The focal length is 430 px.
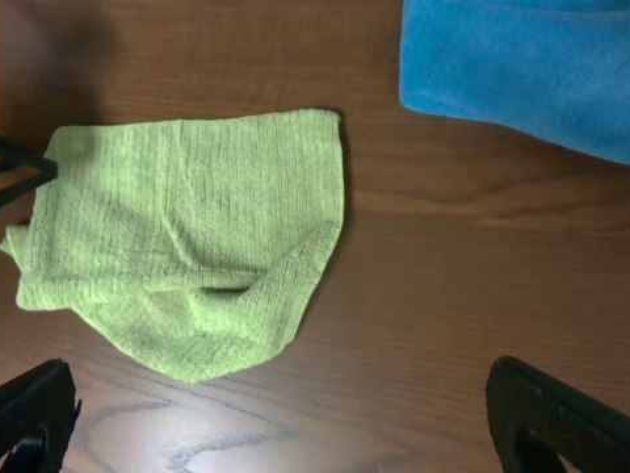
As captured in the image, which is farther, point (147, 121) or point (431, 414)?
point (147, 121)

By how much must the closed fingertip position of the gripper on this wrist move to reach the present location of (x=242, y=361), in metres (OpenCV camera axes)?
(-0.048, 0.064, 0.236)

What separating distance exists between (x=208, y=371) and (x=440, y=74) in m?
0.29

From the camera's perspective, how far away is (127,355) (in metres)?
0.36

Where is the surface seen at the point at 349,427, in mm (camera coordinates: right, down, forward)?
(26, 148, 334)

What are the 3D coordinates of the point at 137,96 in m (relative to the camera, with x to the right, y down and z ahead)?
(-0.172, -0.135, 0.395)

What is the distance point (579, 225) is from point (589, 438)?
31.0 centimetres

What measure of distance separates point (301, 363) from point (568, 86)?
0.28 meters

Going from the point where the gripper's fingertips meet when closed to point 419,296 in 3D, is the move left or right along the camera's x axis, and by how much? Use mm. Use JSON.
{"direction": "right", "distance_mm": 90}

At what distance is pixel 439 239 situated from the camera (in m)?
0.35

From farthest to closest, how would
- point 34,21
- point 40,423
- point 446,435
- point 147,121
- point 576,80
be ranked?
point 34,21
point 147,121
point 446,435
point 576,80
point 40,423

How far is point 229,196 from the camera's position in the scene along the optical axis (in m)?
0.37

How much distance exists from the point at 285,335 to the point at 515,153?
231mm

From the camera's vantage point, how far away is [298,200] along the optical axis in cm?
36.3

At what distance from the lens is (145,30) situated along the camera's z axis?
1.327ft

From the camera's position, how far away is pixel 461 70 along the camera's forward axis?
0.32 meters

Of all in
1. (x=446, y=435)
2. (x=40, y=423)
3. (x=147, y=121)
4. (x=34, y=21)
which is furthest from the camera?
(x=34, y=21)

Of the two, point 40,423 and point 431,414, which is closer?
point 40,423

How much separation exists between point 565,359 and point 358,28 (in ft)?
1.02

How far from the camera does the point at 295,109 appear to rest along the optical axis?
14.71 inches

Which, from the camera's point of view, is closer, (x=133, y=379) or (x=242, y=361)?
(x=242, y=361)

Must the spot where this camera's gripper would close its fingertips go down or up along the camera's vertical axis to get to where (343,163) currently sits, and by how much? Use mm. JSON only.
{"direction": "up", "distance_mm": 96}

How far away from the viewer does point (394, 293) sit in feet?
1.13

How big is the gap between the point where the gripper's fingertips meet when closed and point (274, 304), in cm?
22.9

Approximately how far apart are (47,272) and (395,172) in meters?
0.32

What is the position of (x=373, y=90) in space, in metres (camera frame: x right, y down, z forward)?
(0.049, -0.125, 0.369)

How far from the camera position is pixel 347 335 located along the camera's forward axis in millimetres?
344
